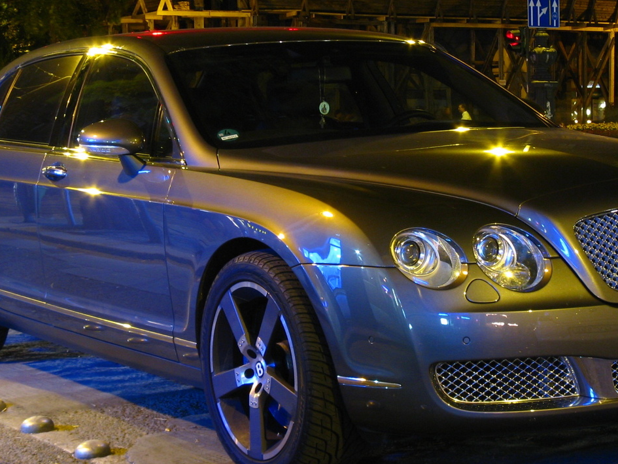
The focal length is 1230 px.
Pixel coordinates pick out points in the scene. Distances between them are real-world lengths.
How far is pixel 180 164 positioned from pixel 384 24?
1249 inches

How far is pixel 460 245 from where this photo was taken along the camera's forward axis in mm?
3744

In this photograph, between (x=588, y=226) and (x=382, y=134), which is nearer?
(x=588, y=226)

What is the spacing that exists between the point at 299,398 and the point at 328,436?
0.51 ft

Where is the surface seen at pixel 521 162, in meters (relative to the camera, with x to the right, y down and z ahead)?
(0.74, -0.24, 4.26)

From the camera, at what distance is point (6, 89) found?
647 centimetres

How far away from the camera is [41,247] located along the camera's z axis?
5528mm

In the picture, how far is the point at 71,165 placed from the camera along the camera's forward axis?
5.36m

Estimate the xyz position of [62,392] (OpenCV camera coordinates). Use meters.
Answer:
(-1.14, 0.74, 5.76)

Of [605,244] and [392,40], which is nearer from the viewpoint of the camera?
[605,244]

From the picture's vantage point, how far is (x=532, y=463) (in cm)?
428

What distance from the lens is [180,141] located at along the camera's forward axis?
15.7ft

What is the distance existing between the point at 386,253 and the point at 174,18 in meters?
29.4

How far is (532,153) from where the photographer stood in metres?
4.41

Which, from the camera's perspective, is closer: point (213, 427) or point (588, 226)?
point (588, 226)

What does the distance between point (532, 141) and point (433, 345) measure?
132 centimetres

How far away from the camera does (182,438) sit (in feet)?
15.9

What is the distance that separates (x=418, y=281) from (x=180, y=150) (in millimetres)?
1417

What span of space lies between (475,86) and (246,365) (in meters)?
2.11

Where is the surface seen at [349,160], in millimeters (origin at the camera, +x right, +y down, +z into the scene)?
(146, -257, 4409)

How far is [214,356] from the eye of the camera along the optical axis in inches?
172
